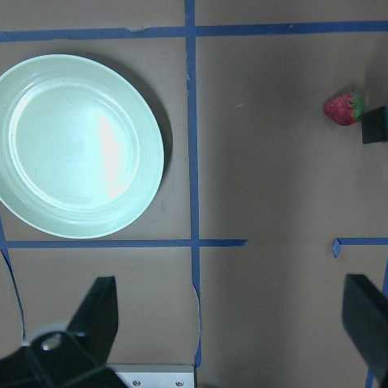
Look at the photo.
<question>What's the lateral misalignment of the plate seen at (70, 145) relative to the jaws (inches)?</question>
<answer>6.4 inches left.</answer>
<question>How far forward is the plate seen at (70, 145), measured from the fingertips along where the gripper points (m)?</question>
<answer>Roughly 0.265 metres.</answer>
